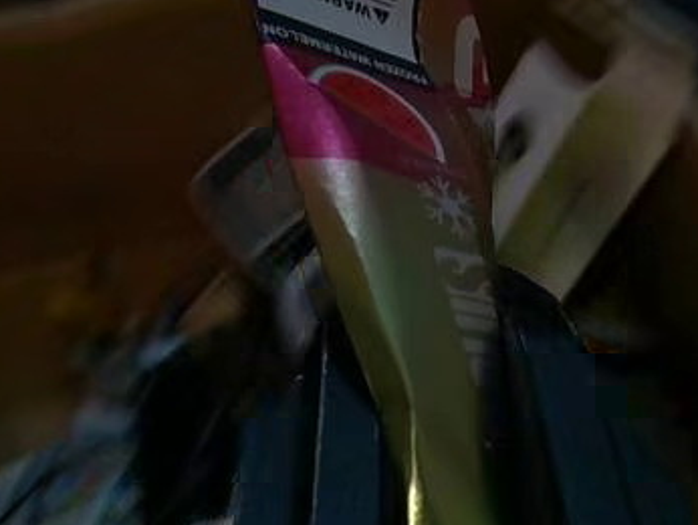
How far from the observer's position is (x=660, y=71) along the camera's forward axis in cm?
27.6

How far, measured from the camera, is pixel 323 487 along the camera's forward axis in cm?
6.9

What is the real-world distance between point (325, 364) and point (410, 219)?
16 mm

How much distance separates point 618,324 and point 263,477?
0.328 m

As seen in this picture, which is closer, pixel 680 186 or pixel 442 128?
pixel 442 128

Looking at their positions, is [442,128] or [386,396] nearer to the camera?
[386,396]

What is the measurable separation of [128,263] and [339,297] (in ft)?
1.391

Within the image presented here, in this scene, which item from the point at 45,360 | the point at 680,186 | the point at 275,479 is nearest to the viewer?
the point at 275,479

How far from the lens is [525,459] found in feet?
0.245

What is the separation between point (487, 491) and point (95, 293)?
431mm

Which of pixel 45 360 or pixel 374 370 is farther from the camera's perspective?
pixel 45 360

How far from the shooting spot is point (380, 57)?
0.321 feet

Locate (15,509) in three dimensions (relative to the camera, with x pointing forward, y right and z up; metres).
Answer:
(0.393, -0.153, -0.113)

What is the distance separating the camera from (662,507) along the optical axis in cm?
6.9

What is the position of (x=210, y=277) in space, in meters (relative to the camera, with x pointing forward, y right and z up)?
(0.459, -0.076, -0.008)

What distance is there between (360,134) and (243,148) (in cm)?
23.4

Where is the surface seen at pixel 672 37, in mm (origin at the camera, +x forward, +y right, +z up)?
(279, 114, 79)

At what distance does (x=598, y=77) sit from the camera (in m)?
0.304

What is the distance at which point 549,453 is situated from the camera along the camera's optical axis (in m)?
0.071

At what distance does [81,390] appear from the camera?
0.442 m

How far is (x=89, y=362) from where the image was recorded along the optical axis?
0.452 m

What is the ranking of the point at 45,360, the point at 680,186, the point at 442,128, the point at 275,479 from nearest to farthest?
1. the point at 275,479
2. the point at 442,128
3. the point at 680,186
4. the point at 45,360
